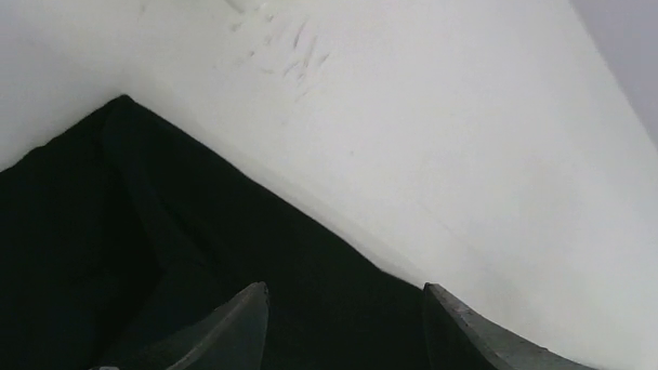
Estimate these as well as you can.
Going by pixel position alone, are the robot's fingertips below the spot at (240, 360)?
no
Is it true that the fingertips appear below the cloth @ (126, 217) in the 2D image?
yes
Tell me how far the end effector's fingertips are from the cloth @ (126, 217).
5.2 in
